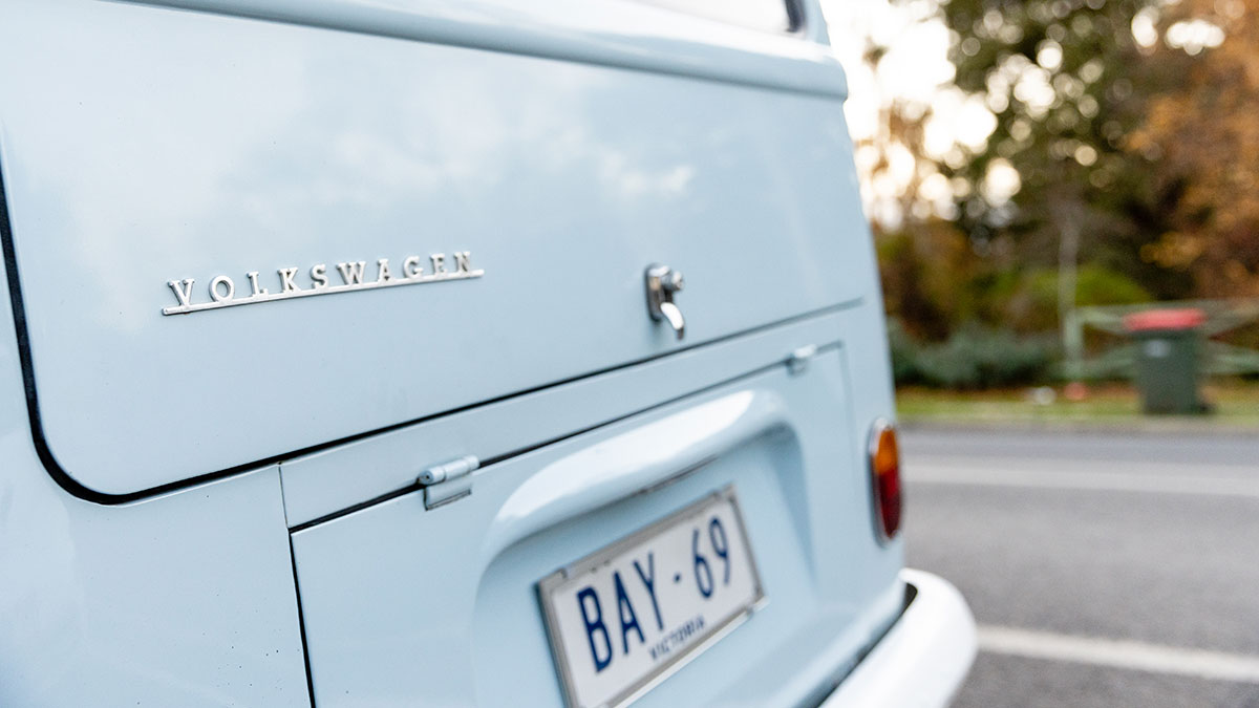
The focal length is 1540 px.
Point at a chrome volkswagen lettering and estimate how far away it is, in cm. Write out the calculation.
Pixel: (320, 281)
Opposite edges: (162, 312), (484, 271)
Size in pixels = sqrt((484 - 162)^2 + (312 - 271)^2) = 325 px
True size ≈ 28.3 cm
Depth = focal length * true size / size in pixels = 1540 * 28.3 / 325 = 134.1 cm
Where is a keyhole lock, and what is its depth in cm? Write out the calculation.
Pixel: (665, 296)
Opposite edges: (656, 263), (678, 338)
Size in pixels = sqrt((678 - 656)^2 + (338 - 263)^2) = 78 px
True size ≈ 7.4 cm
Depth = focal length * true size / size in pixels = 1540 * 7.4 / 78 = 146.1 cm
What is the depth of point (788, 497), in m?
1.585
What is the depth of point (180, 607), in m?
1.305
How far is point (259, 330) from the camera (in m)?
1.323
